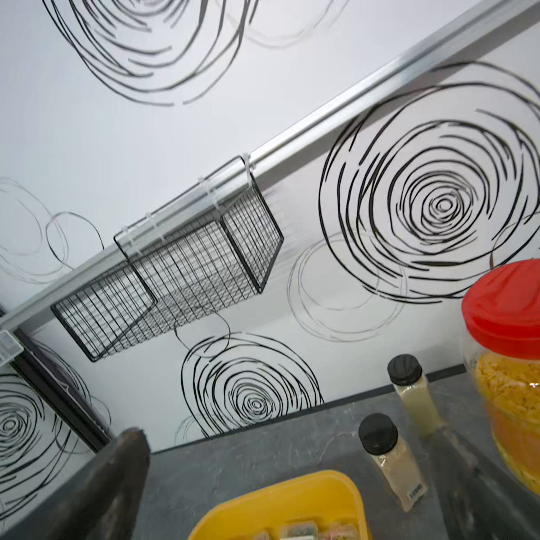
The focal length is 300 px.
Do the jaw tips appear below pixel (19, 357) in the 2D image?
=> yep
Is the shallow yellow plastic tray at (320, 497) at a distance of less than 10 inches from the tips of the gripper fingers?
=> nope
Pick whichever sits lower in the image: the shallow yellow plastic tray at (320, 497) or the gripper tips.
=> the shallow yellow plastic tray at (320, 497)
